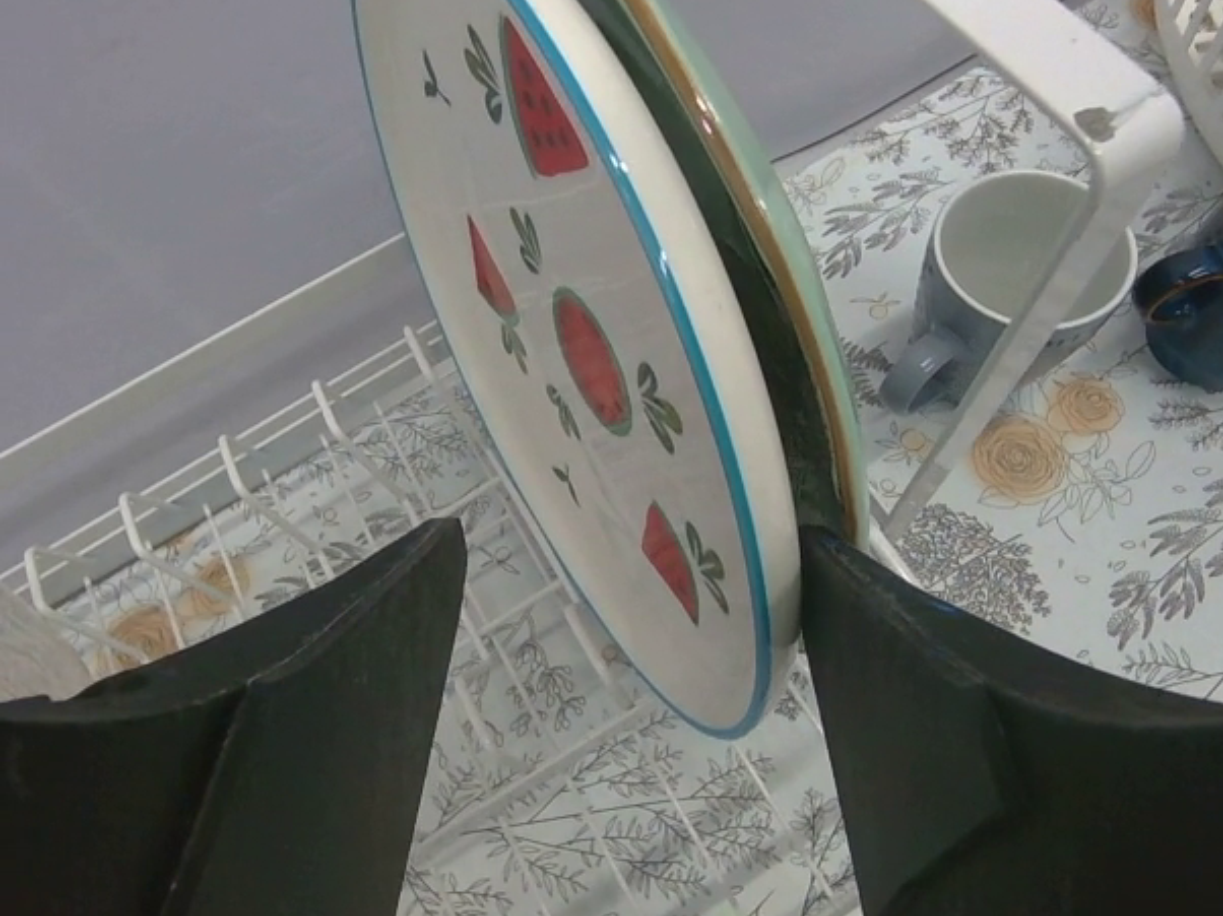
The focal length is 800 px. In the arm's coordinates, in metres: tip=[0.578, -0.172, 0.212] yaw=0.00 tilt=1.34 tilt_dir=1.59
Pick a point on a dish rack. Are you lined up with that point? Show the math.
Dish rack: pixel (575, 803)
Where the gripper would land, going straight down: (675, 695)
Error right in the picture: about -0.039 m
Error up in the picture: about -0.040 m
Picture right, in the arm's axes = (cos(yaw), sin(yaw)) = (cos(0.00), sin(0.00)) = (1.000, 0.000)
Picture up, in the arm's axes = (-sin(yaw), cos(yaw)) = (0.000, 1.000)
Move = error right * picture right + error up * picture up = -0.039 * (1.000, 0.000) + (-0.040) * (0.000, 1.000) = (-0.039, -0.040) m
New position = tip + move = (0.578, -0.172) + (-0.039, -0.040) = (0.539, -0.212) m
Length of the move = sqrt((-0.039)^2 + (-0.040)^2) = 0.056 m
Lined up (within 0.02 m)? 0.056 >= 0.02, so no
